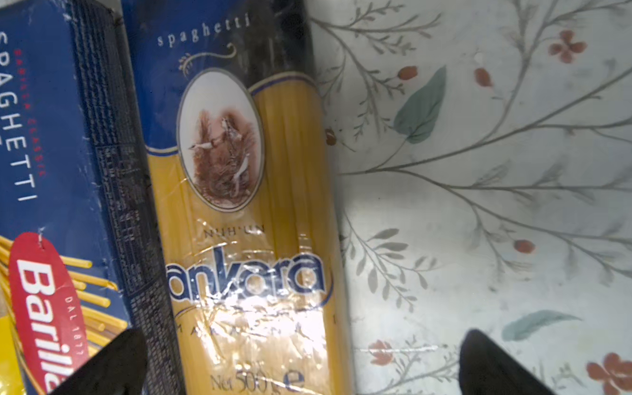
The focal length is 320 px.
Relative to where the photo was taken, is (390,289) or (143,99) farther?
(390,289)

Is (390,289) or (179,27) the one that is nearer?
(179,27)

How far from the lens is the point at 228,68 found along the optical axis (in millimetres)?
125

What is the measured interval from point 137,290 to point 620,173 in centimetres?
21.3

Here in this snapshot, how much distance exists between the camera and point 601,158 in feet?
0.45

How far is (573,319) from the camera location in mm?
149

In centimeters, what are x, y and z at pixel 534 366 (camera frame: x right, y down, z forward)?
(9.8, 7.0, 15.5)

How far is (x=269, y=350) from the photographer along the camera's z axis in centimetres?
14.6

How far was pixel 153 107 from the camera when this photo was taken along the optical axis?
5.25 inches

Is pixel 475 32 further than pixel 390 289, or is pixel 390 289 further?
pixel 390 289

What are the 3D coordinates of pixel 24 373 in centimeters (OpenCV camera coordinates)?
(-13.4, 7.6, 14.9)

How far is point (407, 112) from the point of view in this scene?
0.469 feet

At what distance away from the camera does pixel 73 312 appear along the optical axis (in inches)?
5.53

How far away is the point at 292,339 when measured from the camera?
5.69 inches

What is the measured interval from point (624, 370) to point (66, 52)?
26.9cm

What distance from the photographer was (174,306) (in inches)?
6.05

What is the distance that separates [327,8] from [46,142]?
5.27 inches

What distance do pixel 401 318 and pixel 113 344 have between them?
0.12m

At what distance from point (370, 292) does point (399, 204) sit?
4.3cm

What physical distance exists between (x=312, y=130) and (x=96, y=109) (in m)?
0.10

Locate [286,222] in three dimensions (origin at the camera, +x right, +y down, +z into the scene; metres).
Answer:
(-0.013, 0.009, 0.137)
